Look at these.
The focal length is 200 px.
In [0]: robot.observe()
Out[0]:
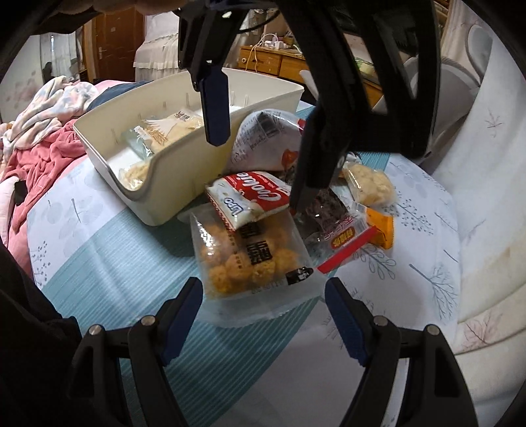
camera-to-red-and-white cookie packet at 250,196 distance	15.7 cm
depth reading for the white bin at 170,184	16.5 cm
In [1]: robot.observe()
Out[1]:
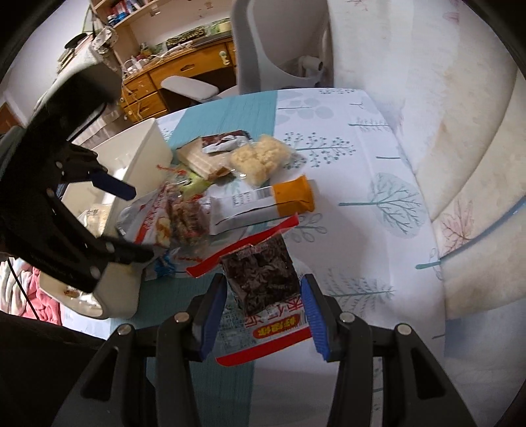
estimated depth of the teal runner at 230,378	17.0 cm
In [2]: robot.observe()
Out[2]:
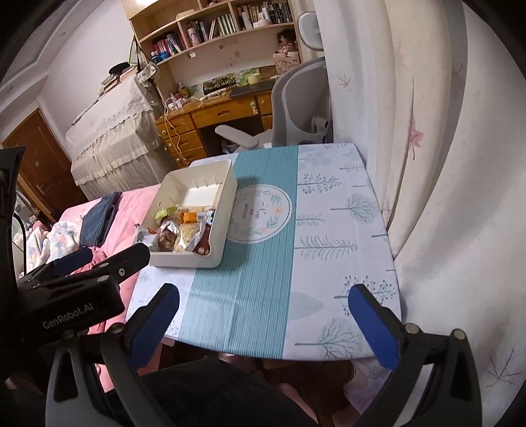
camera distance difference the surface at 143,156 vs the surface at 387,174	104.8 cm
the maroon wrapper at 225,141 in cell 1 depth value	29.3 cm
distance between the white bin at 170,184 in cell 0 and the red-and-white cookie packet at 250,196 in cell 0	7.5 cm
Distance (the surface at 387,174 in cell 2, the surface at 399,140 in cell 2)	11.3 cm
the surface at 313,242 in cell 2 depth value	44.7 cm
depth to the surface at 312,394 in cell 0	12.3 cm
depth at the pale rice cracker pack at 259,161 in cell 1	25.1 cm
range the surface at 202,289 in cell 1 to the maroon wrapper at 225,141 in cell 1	22.0 cm
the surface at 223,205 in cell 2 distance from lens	48.8 cm
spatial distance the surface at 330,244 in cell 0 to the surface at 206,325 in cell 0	14.2 cm
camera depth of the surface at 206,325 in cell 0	15.0 cm
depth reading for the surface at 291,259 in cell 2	43.3 cm
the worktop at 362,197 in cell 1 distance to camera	23.6 cm
